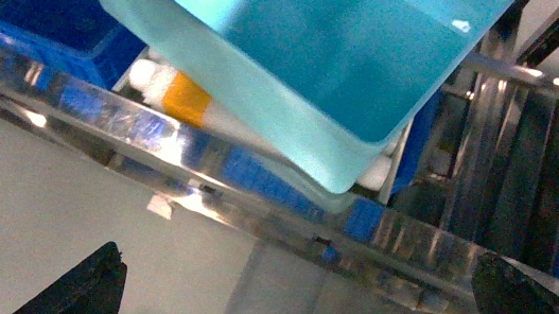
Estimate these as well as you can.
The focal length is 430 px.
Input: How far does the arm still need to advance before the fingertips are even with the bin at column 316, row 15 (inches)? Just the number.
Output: 14.6
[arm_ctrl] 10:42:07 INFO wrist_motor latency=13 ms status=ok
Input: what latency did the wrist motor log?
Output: 13 ms
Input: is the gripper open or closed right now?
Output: The gripper looks open, with its two dark tips far apart at the lower corners.
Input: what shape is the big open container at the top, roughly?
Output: It's roughly rectangular, with rounded corners.
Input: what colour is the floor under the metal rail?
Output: The floor is grey.
